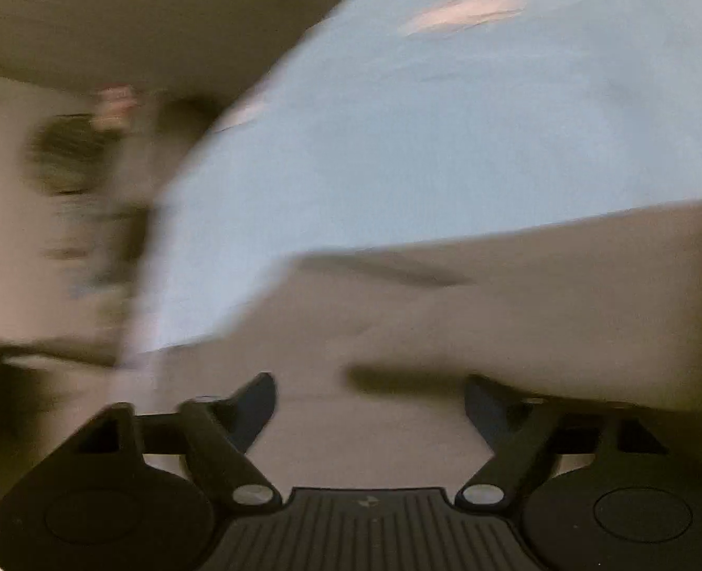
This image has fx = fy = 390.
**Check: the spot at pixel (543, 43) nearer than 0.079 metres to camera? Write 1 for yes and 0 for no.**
0

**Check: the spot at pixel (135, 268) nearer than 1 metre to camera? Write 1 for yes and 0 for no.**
0

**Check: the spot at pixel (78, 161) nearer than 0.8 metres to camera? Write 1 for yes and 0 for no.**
0

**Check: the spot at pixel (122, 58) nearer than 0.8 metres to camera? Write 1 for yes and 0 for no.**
0

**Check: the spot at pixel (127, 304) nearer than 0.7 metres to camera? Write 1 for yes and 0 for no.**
0

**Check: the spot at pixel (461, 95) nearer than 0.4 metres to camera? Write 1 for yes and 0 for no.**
1

